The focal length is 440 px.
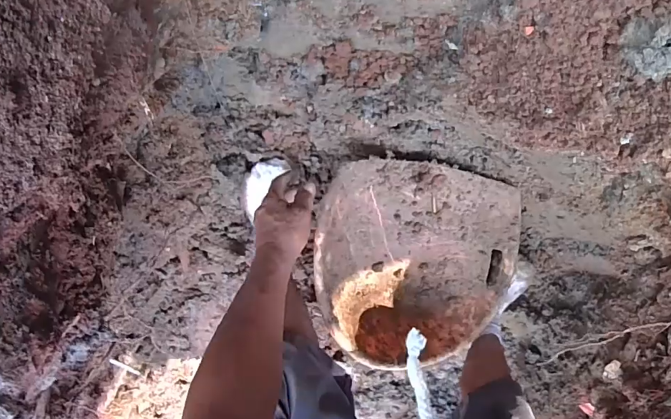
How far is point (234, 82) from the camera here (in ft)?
2.264

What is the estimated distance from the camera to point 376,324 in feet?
2.981

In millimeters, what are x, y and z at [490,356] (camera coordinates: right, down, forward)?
(302, 300, 817)

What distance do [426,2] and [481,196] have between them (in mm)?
409

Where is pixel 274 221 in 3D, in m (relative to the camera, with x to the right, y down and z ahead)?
(-0.070, 0.013, 0.503)

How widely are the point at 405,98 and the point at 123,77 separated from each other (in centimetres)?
45.9

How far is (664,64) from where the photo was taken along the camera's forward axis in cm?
36.3

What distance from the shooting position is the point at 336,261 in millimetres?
824

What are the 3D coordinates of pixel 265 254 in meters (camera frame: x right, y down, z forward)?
(-0.077, 0.048, 0.476)

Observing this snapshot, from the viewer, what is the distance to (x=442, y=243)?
0.890 meters

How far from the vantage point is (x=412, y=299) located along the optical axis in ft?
3.120

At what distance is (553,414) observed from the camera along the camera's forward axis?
2.743ft

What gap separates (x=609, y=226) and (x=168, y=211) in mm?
790

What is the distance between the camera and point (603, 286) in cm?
74.9

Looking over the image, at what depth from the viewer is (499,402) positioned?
0.662m
